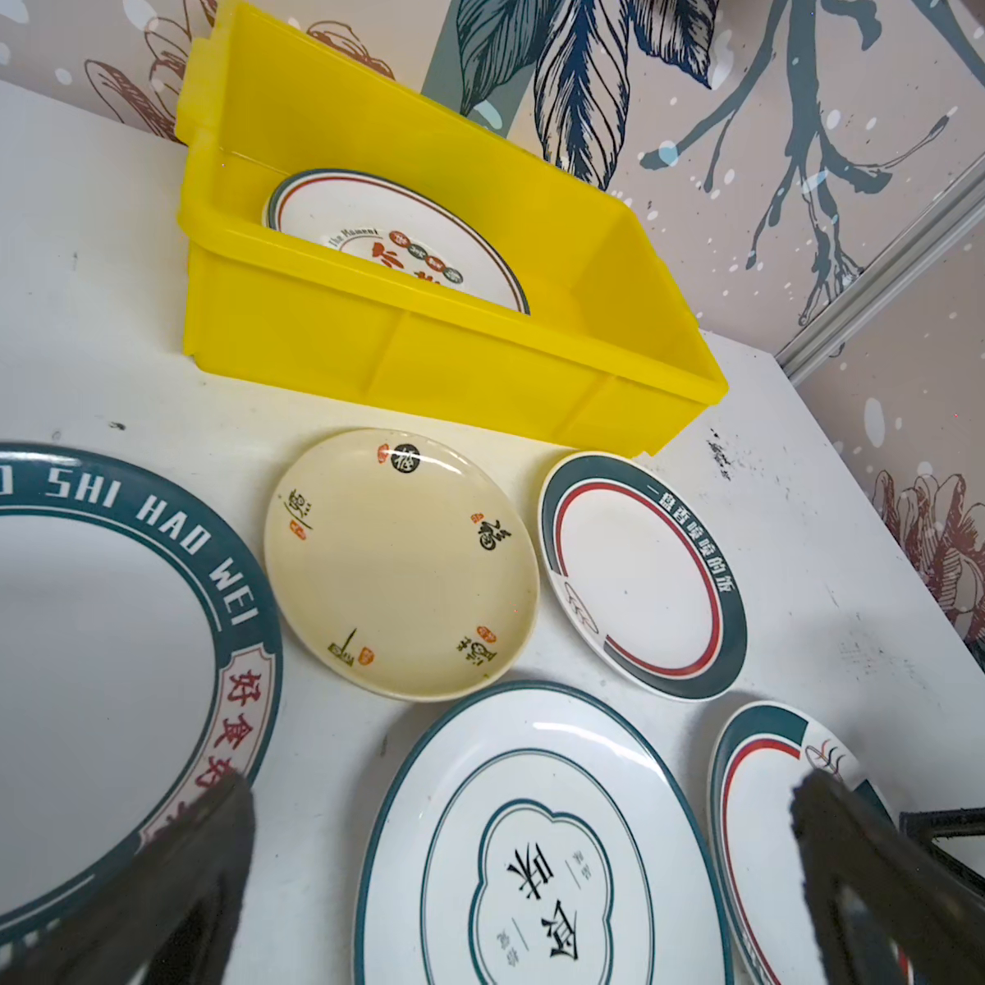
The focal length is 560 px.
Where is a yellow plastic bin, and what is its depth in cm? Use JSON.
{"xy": [598, 371], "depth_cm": 37.1}
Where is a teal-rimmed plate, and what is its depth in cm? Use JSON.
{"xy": [538, 867], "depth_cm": 24.9}
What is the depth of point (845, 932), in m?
0.081
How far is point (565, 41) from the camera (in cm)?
45.9
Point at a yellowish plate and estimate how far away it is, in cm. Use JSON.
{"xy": [396, 542], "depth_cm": 31.0}
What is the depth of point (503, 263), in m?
0.479
